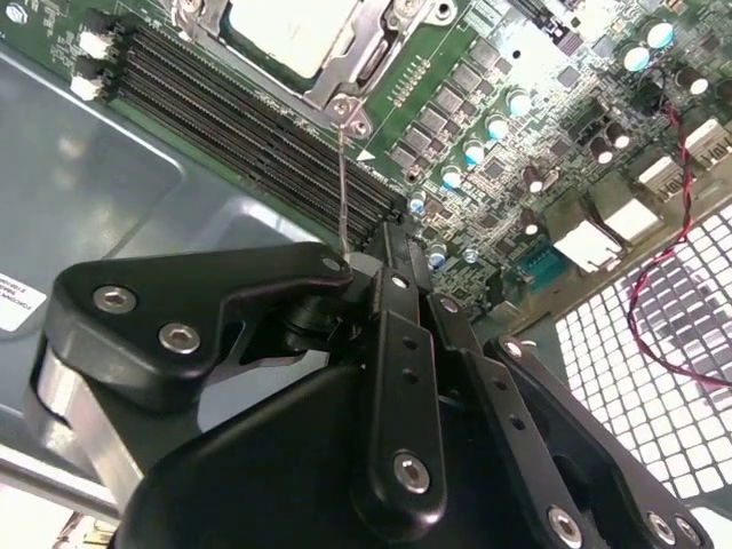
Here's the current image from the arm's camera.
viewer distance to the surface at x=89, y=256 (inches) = 6.4
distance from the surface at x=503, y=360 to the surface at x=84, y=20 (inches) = 7.7
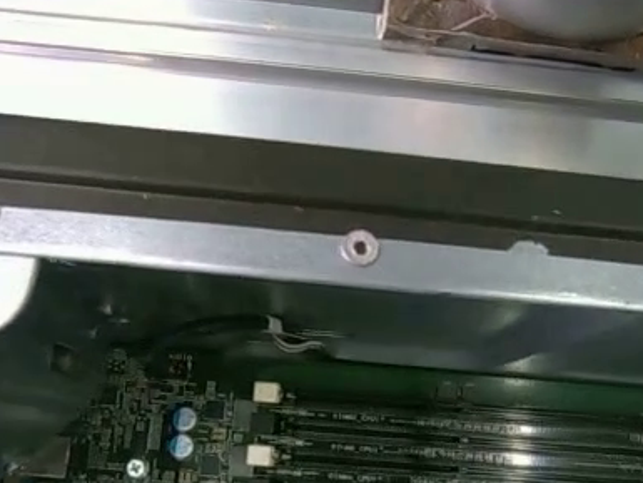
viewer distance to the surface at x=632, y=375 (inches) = 8.8
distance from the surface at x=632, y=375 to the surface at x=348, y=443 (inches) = 3.9
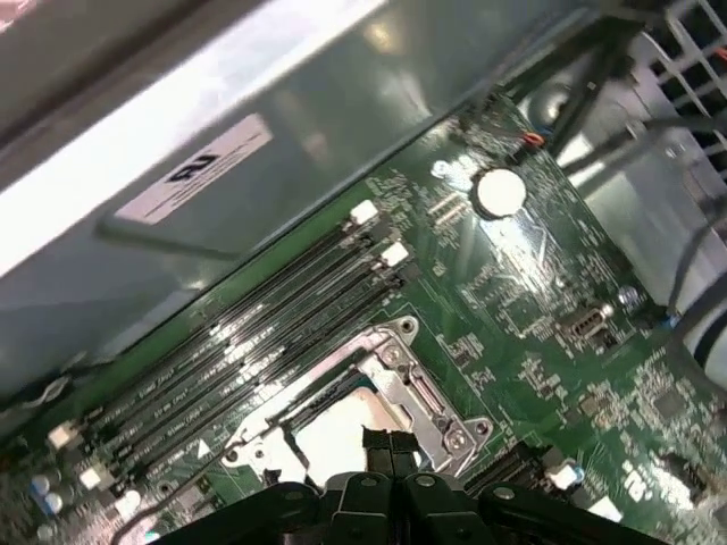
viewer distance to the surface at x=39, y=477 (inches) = 7.3
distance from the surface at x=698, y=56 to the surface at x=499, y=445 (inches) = 7.2
